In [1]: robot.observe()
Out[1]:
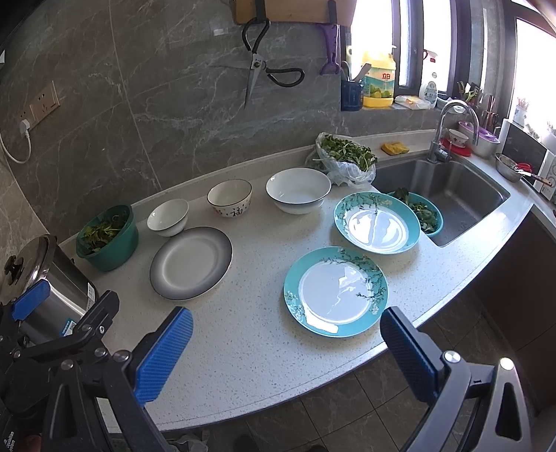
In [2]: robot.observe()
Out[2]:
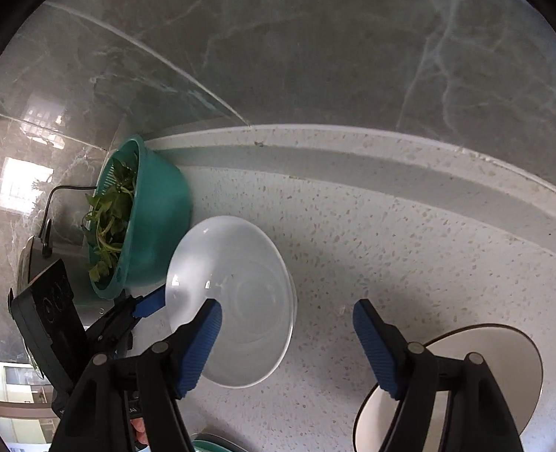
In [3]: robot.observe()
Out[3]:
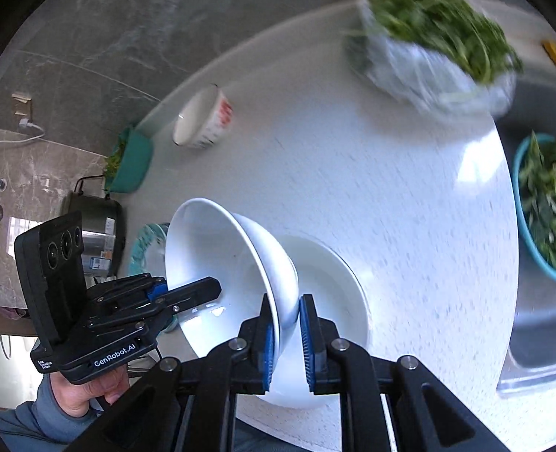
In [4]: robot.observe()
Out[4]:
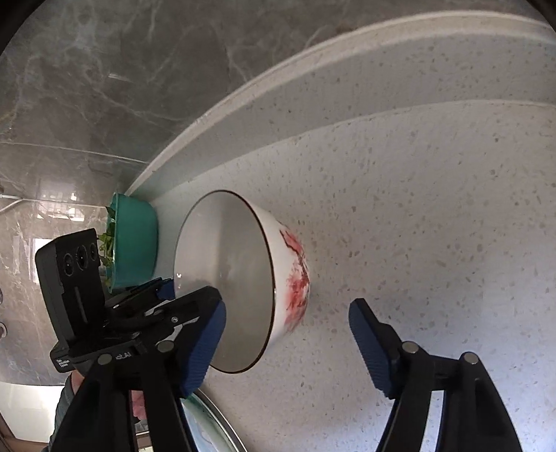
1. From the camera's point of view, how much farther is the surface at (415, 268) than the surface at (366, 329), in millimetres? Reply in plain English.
Just about 26mm.
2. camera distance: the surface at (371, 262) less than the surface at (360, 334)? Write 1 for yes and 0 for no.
0
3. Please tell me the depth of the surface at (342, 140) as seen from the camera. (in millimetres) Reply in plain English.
Depth: 144mm.
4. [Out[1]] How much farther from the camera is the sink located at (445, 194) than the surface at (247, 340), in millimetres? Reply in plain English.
The sink located at (445, 194) sits 635mm further back.
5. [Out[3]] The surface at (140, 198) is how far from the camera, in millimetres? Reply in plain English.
It's about 504mm away.
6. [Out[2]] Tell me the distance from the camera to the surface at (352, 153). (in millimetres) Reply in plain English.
I'd estimate 124mm.
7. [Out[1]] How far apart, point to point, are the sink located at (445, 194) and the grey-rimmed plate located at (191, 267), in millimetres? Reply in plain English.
About 1218mm, straight-line.
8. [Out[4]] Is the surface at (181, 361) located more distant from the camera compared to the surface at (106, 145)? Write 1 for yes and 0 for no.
0
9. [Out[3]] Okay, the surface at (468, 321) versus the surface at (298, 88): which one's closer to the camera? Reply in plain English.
The nearer one is the surface at (468, 321).
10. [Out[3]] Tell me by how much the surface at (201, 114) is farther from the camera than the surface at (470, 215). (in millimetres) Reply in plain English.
About 201mm further away.
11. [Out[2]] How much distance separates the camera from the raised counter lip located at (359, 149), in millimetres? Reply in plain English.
Close to 121mm.
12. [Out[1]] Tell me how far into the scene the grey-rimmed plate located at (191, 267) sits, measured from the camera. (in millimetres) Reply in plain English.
Roughly 449mm from the viewpoint.
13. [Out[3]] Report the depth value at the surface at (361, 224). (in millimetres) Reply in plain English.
That's 201mm.
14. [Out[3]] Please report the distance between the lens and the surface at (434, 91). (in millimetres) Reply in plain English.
About 132mm from the camera.
